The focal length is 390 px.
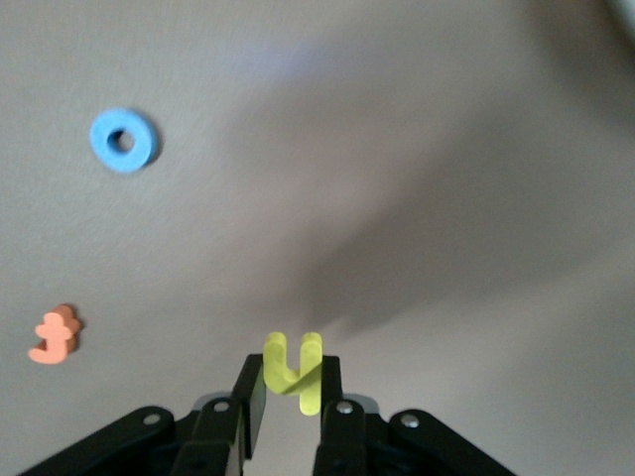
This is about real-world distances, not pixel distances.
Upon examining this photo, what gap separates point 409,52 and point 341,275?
0.345 feet

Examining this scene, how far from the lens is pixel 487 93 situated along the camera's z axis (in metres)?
0.17

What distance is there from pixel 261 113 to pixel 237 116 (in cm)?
1.0

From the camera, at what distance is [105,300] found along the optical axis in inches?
7.51

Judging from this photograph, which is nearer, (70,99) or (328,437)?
(328,437)

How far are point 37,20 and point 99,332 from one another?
0.14 m

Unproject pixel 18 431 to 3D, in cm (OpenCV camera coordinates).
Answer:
(-16.8, 10.7, 21.2)

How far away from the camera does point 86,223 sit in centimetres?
17.8

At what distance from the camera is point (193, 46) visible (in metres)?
0.16

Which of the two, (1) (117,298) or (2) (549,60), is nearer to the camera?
(2) (549,60)

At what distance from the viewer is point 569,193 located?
0.18 metres

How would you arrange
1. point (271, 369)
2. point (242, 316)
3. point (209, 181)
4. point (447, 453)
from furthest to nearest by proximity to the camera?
point (242, 316) > point (209, 181) > point (271, 369) > point (447, 453)

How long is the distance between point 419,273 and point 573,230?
0.08 meters

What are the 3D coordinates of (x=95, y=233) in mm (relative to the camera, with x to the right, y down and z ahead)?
(-106, -3, 180)

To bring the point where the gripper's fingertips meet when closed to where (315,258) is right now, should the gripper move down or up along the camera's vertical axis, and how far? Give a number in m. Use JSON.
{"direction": "up", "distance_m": 0.051}

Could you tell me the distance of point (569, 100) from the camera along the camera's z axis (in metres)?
0.17

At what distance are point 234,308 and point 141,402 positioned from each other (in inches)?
3.11

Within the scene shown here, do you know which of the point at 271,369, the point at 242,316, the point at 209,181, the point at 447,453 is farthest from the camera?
the point at 242,316

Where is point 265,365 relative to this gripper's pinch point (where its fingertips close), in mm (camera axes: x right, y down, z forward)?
(-11, -9, -10)

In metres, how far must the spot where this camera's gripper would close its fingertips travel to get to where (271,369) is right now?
0.02

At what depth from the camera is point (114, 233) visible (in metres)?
0.18

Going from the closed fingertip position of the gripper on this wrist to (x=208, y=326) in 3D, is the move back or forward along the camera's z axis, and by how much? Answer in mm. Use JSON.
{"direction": "forward", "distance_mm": 34}

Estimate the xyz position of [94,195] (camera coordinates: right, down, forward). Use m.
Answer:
(-0.103, -0.020, 0.175)

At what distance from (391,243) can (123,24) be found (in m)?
0.15

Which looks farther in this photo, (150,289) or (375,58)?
(150,289)

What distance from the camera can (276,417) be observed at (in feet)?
0.71

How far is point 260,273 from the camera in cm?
19.0
